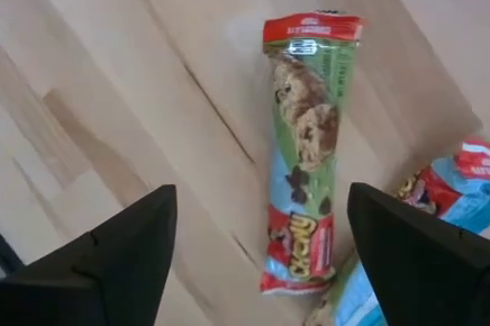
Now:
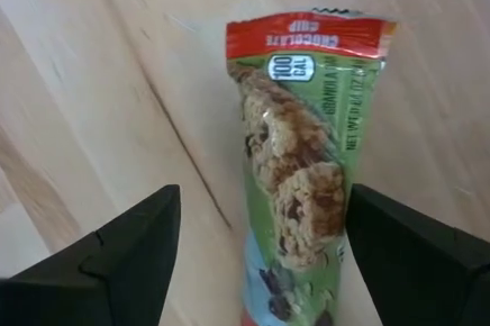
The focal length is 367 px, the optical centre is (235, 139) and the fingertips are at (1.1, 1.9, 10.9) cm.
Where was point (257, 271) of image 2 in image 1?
[283, 176]
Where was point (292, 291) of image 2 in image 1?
[307, 185]
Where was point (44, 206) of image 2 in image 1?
[113, 169]
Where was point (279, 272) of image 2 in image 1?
[298, 174]
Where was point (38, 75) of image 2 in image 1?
[101, 72]
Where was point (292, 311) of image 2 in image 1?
[307, 197]
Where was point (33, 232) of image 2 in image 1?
[105, 191]
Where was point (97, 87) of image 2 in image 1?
[148, 76]
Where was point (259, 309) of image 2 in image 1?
[284, 202]
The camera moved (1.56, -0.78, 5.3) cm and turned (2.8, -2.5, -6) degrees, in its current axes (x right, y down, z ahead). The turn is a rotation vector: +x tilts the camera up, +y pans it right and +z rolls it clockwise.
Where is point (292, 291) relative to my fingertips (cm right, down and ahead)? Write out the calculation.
In image 1: (307, 185)
Lens distortion: small
Without the rotation = (307, 185) rotated by (-2.8, 2.5, 6) degrees = (318, 212)
Disparity in y = 212 - 291 = -79 px
Pixels from centre = 212 - 139 = 73 px
Depth = (focal length · move down - pixels from centre · move ahead) / disparity = (367 · (-0.78) - 73 · 5.3) / (-79) = (-286.26 - 386.9) / (-79) = -673.16 / (-79) = 8.5 cm
Right of the camera = (x - centre x) · depth / focal length = (292 - 235) · 8.5 / 367 = 1.3 cm
Down from the camera = (y - centre y) · depth / focal length = (291 - 139) · 8.5 / 367 = 3.5 cm
Offset = (right, down, depth) - fingertips = (1.3, 3.5, 8.5) - (1.1, 1.9, 10.9) = (0.2, 1.6, -2.4) cm
Between the fingers? maybe
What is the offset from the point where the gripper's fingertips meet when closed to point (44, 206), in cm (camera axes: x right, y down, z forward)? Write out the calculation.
In image 1: (113, 169)
Lens distortion: small
Without the rotation = (113, 169) rotated by (-2.8, 2.5, 6) degrees = (127, 175)
Disparity in x = 127 - 44 = 83 px
Pixels from centre = 127 - 235 = -108 px
Depth = (focal length · move right - pixels from centre · move ahead) / disparity = (367 · 1.56 - (-108) · 5.3) / 83 = (572.52 - (-572.4)) / 83 = 1144.92 / 83 = 13.8 cm
Right of the camera = (x - centre x) · depth / focal length = (44 - 235) · 13.8 / 367 = -7.2 cm
Down from the camera = (y - centre y) · depth / focal length = (206 - 139) · 13.8 / 367 = 2.5 cm
Offset = (right, down, depth) - fingertips = (-7.2, 2.5, 13.8) - (1.1, 1.9, 10.9) = (-8.3, 0.6, 2.9) cm
Between the fingers? no
